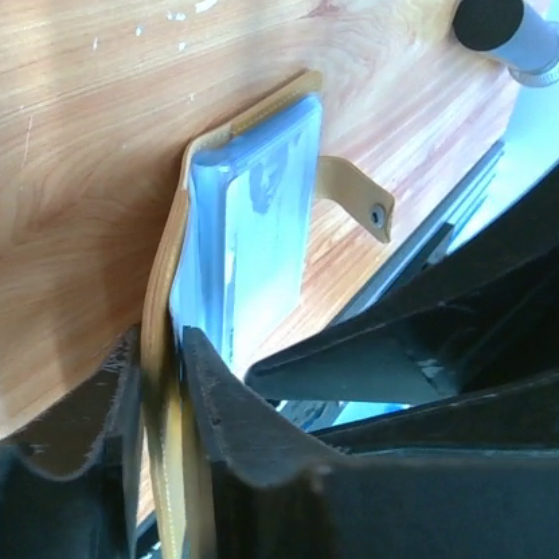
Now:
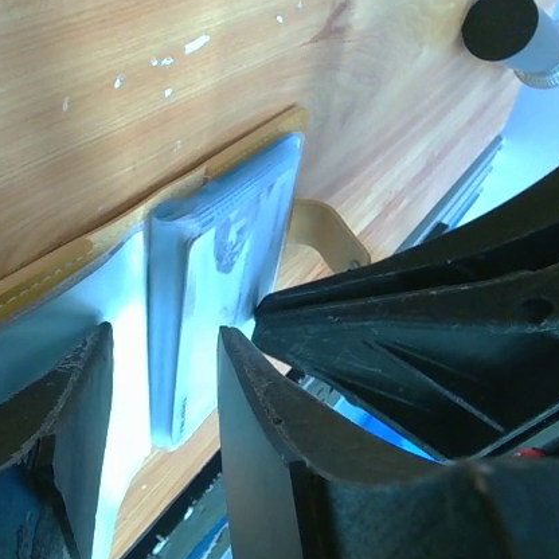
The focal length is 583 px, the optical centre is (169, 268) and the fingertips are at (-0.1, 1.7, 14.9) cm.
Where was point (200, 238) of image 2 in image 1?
[236, 180]
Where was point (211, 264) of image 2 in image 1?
[248, 204]
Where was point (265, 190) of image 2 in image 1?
[292, 139]
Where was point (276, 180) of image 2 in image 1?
[301, 132]
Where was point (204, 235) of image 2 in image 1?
[239, 178]
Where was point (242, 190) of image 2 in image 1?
[268, 142]
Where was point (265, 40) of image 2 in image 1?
[266, 9]
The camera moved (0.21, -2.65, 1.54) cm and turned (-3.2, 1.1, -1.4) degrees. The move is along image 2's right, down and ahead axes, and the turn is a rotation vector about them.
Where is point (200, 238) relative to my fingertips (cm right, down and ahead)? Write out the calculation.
Same point in image 1: (236, 180)
Lens distortion: small
Corrected for the turn = (236, 180) rotated by (3.2, -1.1, 1.4) degrees = (228, 148)
Disparity in y = 148 - 238 = -90 px
Pixels from centre = 148 - 268 = -120 px
Depth = (focal length * move down - pixels from centre * move ahead) / disparity = (583 * (-2.65) - (-120) * 1.54) / (-90) = (-1544.95 - (-184.8)) / (-90) = -1360.15 / (-90) = 15.1 cm
Right of the camera = (x - centre x) * depth / focal length = (200 - 169) * 15.1 / 583 = 0.8 cm
Down from the camera = (y - centre y) * depth / focal length = (238 - 268) * 15.1 / 583 = -0.8 cm
From the fingertips = (right, down, depth) - fingertips = (0.8, -0.8, 15.1) - (-0.1, 1.7, 14.9) = (0.9, -2.5, 0.2) cm
If I closed now, would that point be between the fingertips? no
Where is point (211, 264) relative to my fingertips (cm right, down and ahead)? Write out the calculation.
Same point in image 1: (248, 204)
Lens distortion: small
Corrected for the turn = (248, 204) rotated by (3.2, -1.1, 1.4) degrees = (239, 173)
Disparity in y = 173 - 264 = -91 px
Pixels from centre = 173 - 268 = -95 px
Depth = (focal length * move down - pixels from centre * move ahead) / disparity = (583 * (-2.65) - (-95) * 1.54) / (-91) = (-1544.95 - (-146.3)) / (-91) = -1398.65 / (-91) = 15.4 cm
Right of the camera = (x - centre x) * depth / focal length = (211 - 169) * 15.4 / 583 = 1.1 cm
Down from the camera = (y - centre y) * depth / focal length = (264 - 268) * 15.4 / 583 = -0.1 cm
From the fingertips = (right, down, depth) - fingertips = (1.1, -0.1, 15.4) - (-0.1, 1.7, 14.9) = (1.2, -1.8, 0.5) cm
If I closed now, would that point be between the fingertips? no
